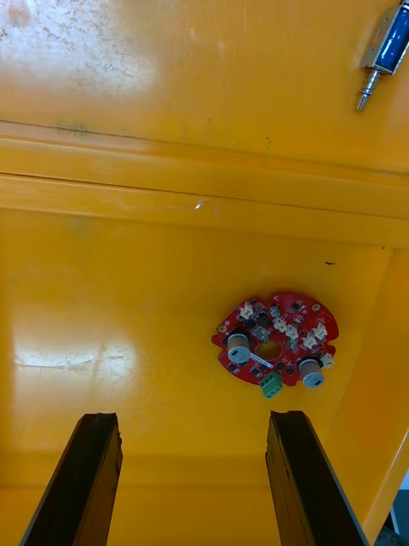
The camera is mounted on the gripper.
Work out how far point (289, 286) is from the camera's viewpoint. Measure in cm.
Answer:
Close to 24.7 cm.
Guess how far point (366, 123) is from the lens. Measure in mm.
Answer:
It's roughly 210 mm from the lens.
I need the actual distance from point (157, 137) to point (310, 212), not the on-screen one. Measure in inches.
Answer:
The distance is about 4.1 in.
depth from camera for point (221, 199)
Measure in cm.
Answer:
15.5 cm.
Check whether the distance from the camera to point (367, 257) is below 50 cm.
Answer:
yes
